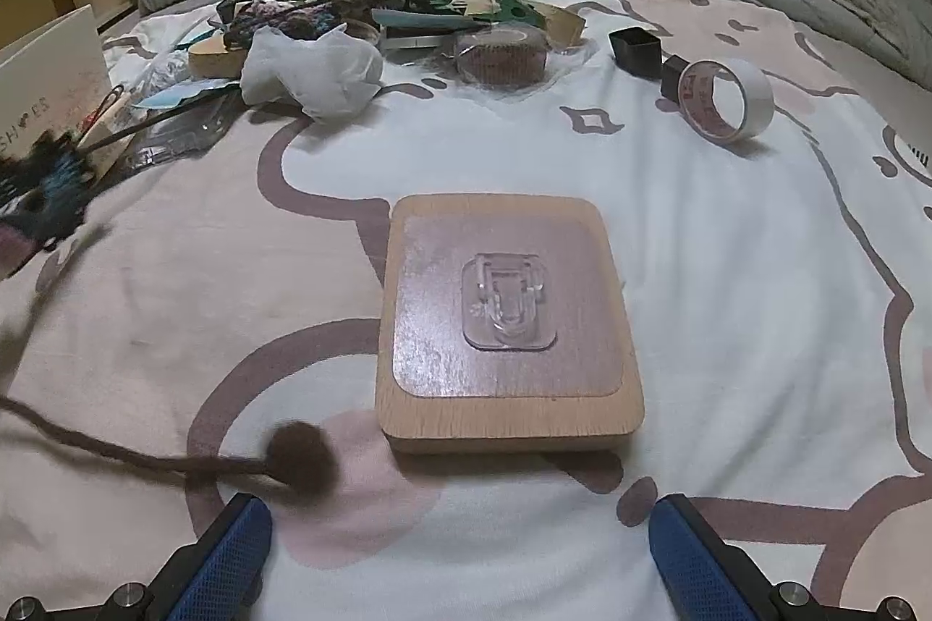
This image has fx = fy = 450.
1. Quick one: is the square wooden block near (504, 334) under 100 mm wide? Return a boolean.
true
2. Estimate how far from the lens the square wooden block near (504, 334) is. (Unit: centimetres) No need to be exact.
11 cm
